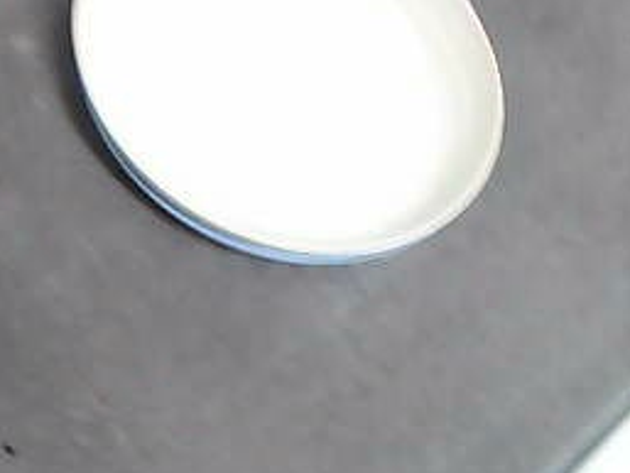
Q: Check whether the point at (425, 3) lies at a greater depth than the point at (175, 356).
A: Yes.
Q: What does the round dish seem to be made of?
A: It looks like glazed ceramic or smooth plastic, but the photo doesn't make it certain which.
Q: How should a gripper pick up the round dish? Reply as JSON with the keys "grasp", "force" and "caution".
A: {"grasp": "pinch the rim with one finger inside and one outside", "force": "gentle but firm", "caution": "keep it level, as it may be breakable or hold something"}
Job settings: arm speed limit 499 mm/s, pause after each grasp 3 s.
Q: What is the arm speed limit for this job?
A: 499 mm/s
Q: Give me the range from the camera to the spot @ (285, 64). Give it in cm. Just the number.
A: 53.5
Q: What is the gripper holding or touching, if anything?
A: Nothing that can be seen
